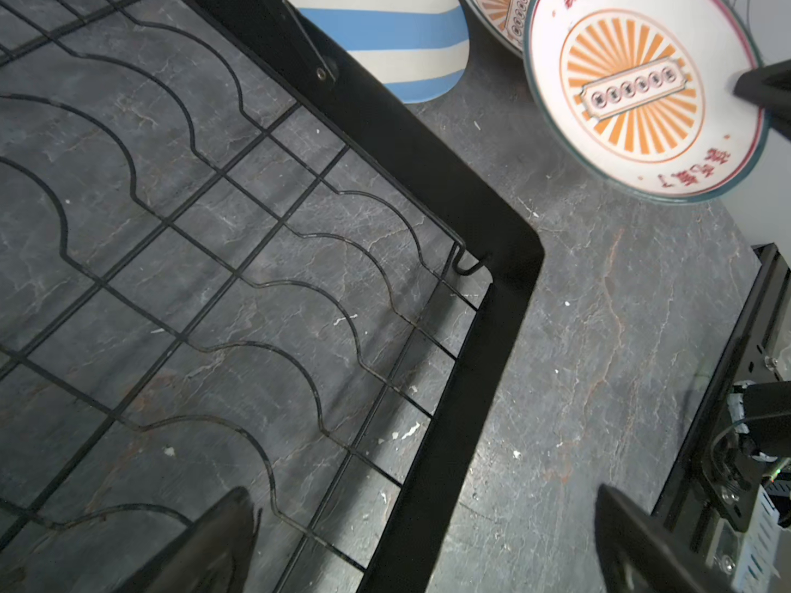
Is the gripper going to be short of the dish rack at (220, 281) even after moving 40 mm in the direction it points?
yep
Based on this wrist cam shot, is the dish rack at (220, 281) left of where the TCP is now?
yep
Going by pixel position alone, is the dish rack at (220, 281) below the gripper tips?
nope
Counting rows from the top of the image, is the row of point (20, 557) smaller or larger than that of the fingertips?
larger
